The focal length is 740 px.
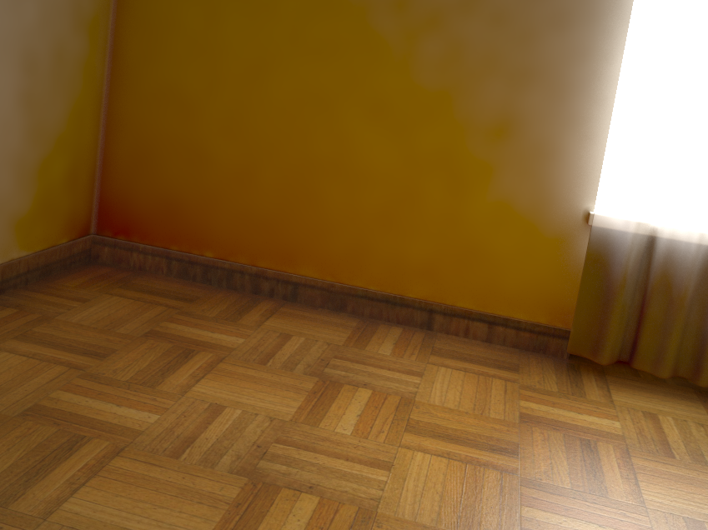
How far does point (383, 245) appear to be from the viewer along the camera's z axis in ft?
7.99

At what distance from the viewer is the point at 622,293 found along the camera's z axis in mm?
2193

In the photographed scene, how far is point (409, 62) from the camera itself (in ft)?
7.49

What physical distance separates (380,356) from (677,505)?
2.83 feet

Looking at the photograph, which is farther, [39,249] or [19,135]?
[39,249]

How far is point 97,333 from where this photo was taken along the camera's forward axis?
206 cm

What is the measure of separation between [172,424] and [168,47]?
136cm

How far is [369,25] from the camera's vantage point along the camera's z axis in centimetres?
228

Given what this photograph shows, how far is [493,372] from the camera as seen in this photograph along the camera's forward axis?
2188 millimetres

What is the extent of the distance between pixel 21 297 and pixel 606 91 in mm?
1865

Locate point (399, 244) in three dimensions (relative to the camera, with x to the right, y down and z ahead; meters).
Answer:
(0.15, -0.07, 2.42)

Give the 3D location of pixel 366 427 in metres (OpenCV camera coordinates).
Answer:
(0.03, 0.37, 1.76)

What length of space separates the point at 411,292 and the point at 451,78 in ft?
2.32

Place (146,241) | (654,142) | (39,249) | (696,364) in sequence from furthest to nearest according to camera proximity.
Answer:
(146,241) → (39,249) → (696,364) → (654,142)

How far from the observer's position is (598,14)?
213 centimetres

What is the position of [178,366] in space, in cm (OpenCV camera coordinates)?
(-45, 26, 193)

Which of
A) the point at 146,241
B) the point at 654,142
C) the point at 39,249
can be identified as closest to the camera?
the point at 654,142

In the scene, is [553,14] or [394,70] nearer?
[553,14]

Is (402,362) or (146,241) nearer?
(402,362)

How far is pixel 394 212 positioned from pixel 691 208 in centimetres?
89

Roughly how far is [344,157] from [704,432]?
4.26ft

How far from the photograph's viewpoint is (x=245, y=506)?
140 cm

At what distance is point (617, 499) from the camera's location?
161cm
